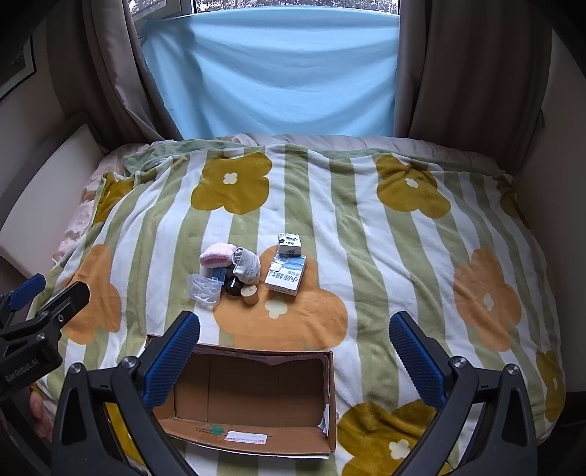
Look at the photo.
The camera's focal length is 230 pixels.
From where this photo was taken, how far away is point column 221, row 391? 337 millimeters
Straight-line distance, the open cardboard box at pixel column 253, row 432 to point column 292, row 193? 550 millimeters
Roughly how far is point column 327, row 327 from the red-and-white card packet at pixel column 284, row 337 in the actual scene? not found
From this vantage point, how far off is the striped flower blanket at pixel column 366, row 256? 480 millimeters
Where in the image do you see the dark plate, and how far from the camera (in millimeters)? dark plate not found
checking depth order, point column 392, row 159 or point column 129, row 342 nearer the camera? point column 129, row 342
